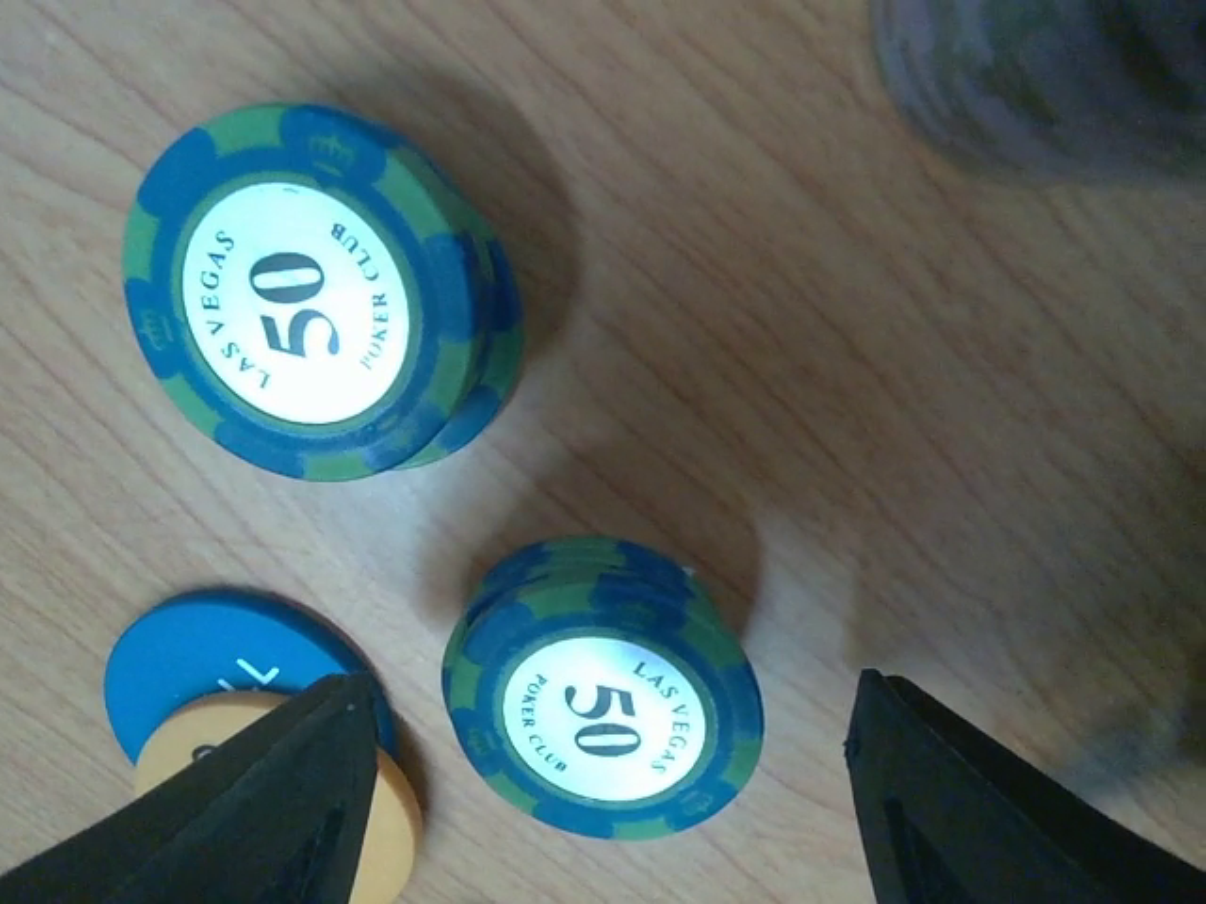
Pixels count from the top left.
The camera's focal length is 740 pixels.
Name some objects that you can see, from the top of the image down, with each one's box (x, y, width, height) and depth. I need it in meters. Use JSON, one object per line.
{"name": "blue green poker chip", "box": [122, 104, 400, 376], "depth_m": 0.077}
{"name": "blue green poker chip", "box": [443, 537, 320, 303], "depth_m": 0.090}
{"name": "blue round token", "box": [104, 589, 294, 174], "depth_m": 0.114}
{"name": "beige round token", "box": [136, 691, 286, 213], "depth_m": 0.118}

